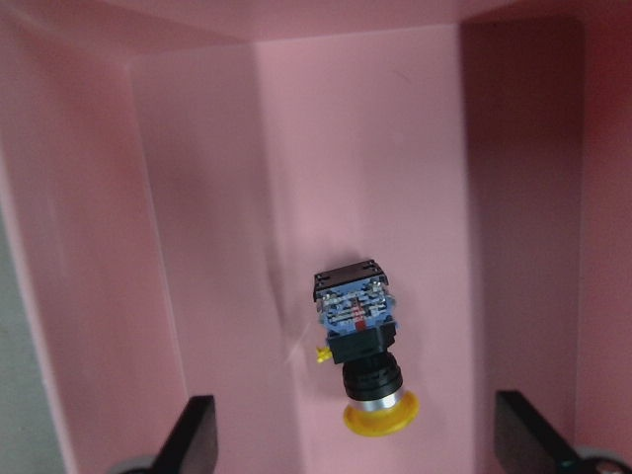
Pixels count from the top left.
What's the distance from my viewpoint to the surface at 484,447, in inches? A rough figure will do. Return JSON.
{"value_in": 10}

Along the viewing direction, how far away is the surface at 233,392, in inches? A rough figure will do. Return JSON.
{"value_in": 10}

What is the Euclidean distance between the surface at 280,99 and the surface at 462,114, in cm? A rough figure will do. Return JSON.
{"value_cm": 9}

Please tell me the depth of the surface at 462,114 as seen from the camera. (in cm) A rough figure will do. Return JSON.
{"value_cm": 22}

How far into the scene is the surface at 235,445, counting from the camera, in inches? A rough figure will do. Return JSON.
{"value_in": 10}

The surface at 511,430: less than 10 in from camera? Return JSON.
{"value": true}

